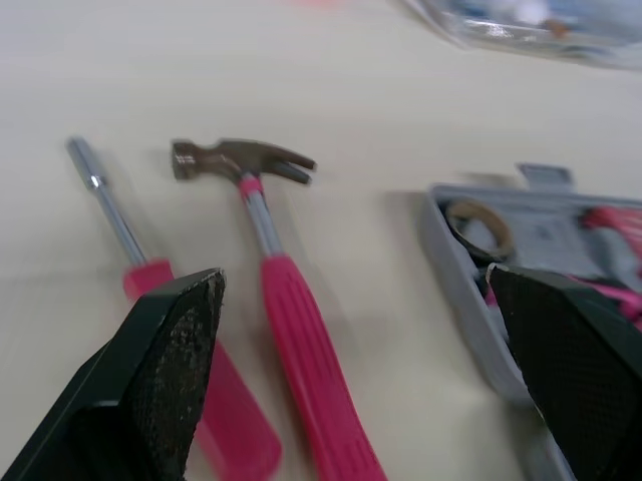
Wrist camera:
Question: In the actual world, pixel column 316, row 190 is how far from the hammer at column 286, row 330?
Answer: 86 millimetres.

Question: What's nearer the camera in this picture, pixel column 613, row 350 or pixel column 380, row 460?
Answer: Pixel column 613, row 350.

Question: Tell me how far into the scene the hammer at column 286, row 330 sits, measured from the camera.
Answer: 145 millimetres.

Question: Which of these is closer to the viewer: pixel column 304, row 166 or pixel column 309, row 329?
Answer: Pixel column 309, row 329.

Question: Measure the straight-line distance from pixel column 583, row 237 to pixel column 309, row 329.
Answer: 175 millimetres.

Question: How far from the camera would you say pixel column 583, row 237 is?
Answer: 225 millimetres.

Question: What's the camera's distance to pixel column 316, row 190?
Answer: 207 millimetres.

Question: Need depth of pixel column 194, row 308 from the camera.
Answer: 80 millimetres.

